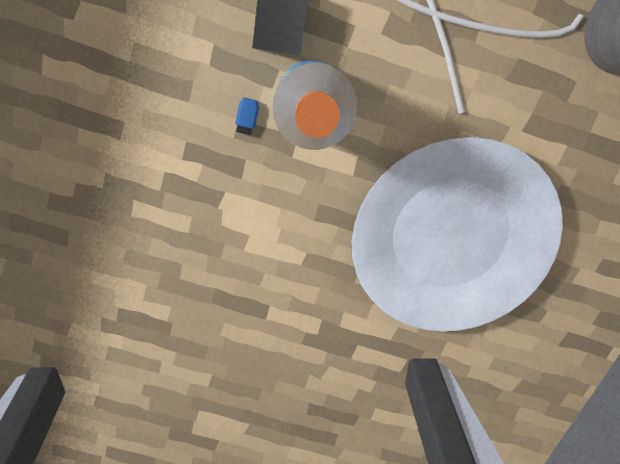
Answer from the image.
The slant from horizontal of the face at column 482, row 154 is 25 degrees.
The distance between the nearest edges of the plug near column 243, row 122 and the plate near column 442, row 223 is 128 millimetres.
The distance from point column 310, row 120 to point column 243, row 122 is 154 millimetres.
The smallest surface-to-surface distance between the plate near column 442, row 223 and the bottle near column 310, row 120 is 69 millimetres.
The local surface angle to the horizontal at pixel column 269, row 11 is 37 degrees.
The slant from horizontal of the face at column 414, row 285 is 20 degrees.
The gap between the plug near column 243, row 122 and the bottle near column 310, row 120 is 18 millimetres.
